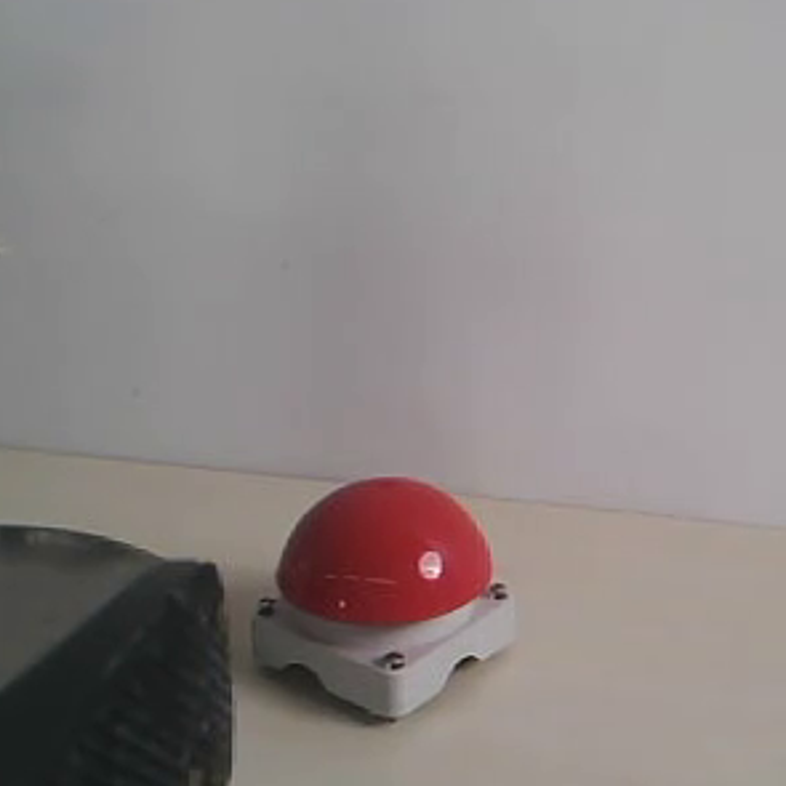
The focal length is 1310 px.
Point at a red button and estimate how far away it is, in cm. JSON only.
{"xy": [390, 550], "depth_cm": 52.7}
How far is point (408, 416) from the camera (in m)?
0.725
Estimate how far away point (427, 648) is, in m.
0.525
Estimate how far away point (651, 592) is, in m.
0.627
